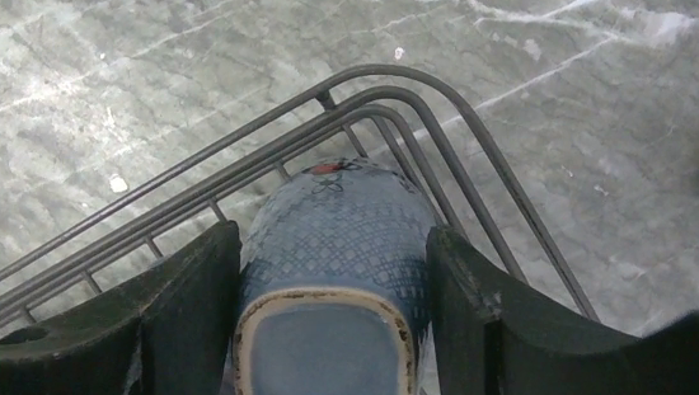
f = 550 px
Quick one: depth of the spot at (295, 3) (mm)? 218 mm
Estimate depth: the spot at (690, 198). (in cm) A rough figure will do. 23 cm
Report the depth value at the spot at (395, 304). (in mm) 121 mm
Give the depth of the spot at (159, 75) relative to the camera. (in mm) 226 mm
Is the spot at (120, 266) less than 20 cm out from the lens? no
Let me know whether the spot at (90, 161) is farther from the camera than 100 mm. yes
